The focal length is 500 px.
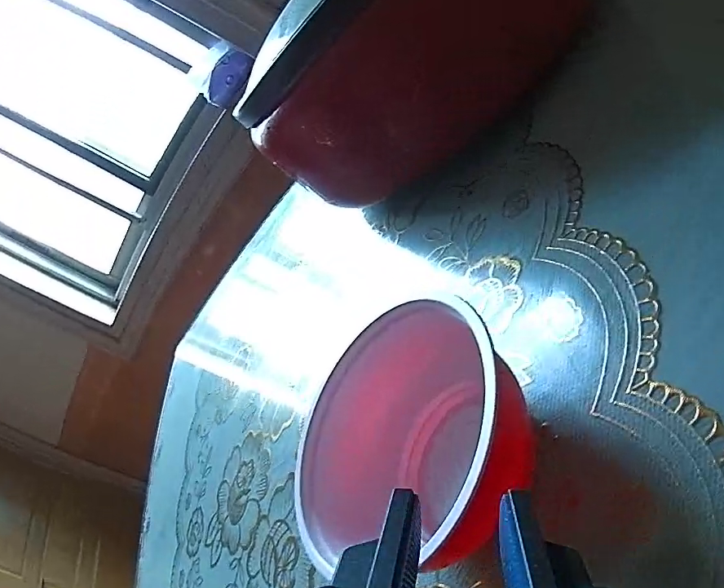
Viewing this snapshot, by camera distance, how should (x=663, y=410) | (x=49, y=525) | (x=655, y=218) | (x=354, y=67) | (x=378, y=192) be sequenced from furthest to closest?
(x=49, y=525)
(x=378, y=192)
(x=354, y=67)
(x=655, y=218)
(x=663, y=410)

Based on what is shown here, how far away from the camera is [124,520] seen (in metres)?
2.461

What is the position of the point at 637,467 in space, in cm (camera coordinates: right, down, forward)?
(9.1, 5.7, 14.2)

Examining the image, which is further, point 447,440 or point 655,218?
point 447,440

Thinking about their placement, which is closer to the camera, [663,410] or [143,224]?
[663,410]

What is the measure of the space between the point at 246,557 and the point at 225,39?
45.94 inches

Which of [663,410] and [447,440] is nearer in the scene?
[663,410]

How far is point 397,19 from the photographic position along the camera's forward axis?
277 millimetres

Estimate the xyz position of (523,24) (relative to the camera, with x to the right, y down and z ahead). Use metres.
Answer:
(0.093, -0.177, 0.277)

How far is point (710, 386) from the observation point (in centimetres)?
13.2

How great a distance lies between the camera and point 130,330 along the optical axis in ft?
5.886

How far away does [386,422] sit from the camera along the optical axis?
0.222m

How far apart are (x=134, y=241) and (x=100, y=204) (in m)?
0.203

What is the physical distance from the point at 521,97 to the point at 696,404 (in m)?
0.257

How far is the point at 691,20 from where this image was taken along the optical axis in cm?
21.6

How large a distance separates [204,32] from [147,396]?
5.007 feet

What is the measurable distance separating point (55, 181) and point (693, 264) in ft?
5.837

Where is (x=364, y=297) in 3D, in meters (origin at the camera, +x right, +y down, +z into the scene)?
(0.002, 0.002, 0.365)

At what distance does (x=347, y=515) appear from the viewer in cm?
19.8

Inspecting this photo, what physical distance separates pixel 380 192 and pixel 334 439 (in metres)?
0.222

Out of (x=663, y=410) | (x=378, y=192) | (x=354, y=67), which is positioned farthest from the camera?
(x=378, y=192)

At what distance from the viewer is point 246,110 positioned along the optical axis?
378 millimetres

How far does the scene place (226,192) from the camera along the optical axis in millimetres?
1415
